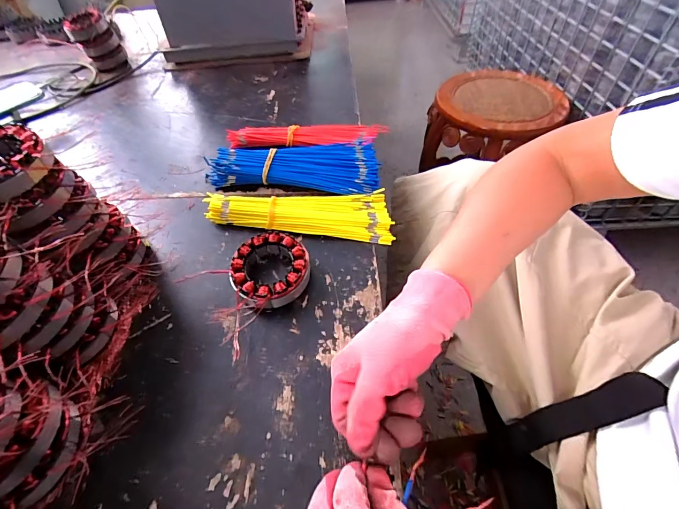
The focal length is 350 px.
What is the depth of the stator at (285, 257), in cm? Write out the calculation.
Edges: (229, 270), (310, 270)
Real size ≈ 9.2 cm
Size in the image = 310 - 229 = 81 px
Distance = focal length * real size / size in the image = 350 * 9.2 / 81 = 39.8 cm
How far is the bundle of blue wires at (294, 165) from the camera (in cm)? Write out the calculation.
Edges: (206, 174), (379, 167)
Real size ≈ 25.5 cm
Size in the image = sqrt((379 - 206)^2 + (174 - 167)^2) = 173 px
Distance = focal length * real size / size in the image = 350 * 25.5 / 173 = 51.6 cm
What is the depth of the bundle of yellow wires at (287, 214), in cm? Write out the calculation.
Edges: (210, 221), (390, 216)
Real size ≈ 23.7 cm
Size in the image = sqrt((390 - 210)^2 + (221 - 216)^2) = 180 px
Distance = focal length * real size / size in the image = 350 * 23.7 / 180 = 46.1 cm
